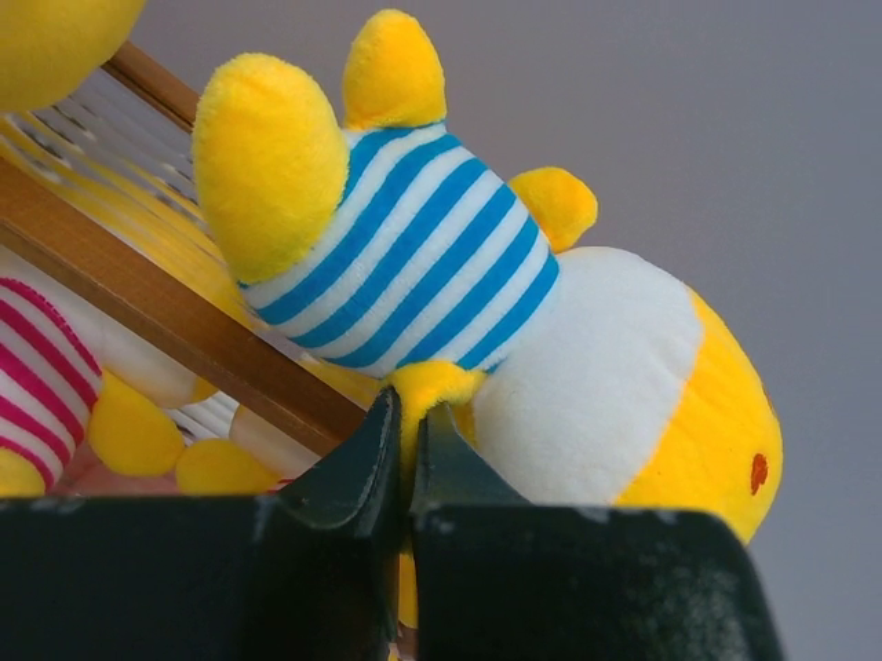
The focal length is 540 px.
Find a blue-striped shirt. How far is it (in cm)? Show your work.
Position in the image: (433, 265)
Opposite edges: (345, 365), (481, 163)
Size in the image = √((481 − 345)² + (365 − 163)²) = 244 px
Real size ≈ 6.3 cm
Depth = focal length × real size / size in the image = 540 × 6.3 / 244 = 13.9 cm
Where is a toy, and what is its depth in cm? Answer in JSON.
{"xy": [57, 42], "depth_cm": 14.4}
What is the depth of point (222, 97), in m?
0.11
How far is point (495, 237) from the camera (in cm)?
13.6
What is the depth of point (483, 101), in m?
0.29
